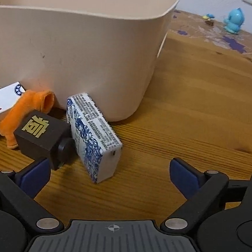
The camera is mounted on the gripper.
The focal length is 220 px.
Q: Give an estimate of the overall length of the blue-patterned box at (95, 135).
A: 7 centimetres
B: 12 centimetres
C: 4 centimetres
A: A: 7 centimetres
